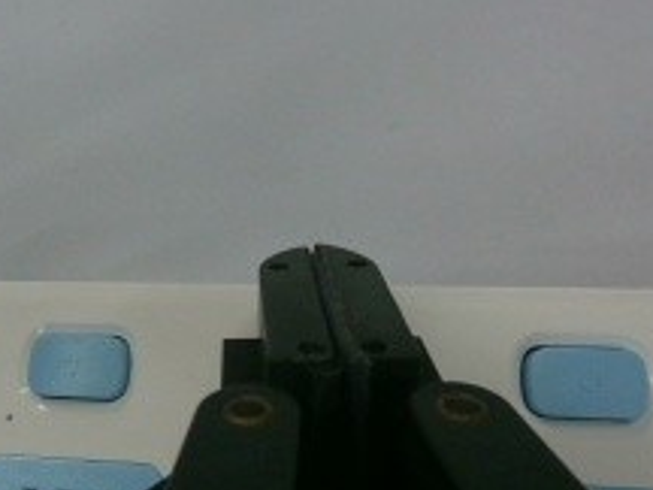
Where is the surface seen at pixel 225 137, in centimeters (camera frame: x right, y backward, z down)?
(-2.5, -15.8, -2.6)

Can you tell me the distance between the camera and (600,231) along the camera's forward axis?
0.15 m

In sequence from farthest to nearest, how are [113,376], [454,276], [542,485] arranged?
[454,276]
[113,376]
[542,485]

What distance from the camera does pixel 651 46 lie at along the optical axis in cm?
16.0

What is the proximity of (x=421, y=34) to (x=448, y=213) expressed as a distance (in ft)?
0.15

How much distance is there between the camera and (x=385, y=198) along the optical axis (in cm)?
15.2

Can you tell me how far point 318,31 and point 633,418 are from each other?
110 millimetres

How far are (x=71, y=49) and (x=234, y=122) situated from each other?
50 mm

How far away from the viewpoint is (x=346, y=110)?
0.520 ft

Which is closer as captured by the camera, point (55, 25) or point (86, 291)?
point (86, 291)

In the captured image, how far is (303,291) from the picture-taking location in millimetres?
94

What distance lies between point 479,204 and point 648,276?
38 mm

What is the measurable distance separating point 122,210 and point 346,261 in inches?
2.85

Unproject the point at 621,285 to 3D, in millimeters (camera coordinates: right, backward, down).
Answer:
(61, -144, 9)

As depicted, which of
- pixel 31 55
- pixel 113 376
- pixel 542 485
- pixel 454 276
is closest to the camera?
pixel 542 485

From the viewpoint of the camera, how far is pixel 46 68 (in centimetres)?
16.5

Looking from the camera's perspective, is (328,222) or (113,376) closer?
(113,376)

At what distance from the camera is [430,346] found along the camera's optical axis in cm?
11.3

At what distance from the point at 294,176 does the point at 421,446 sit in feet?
0.31

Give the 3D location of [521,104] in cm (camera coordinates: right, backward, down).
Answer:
(4.4, -15.7, -3.2)

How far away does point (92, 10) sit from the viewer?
0.17 metres

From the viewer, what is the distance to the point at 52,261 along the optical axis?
15.1 cm
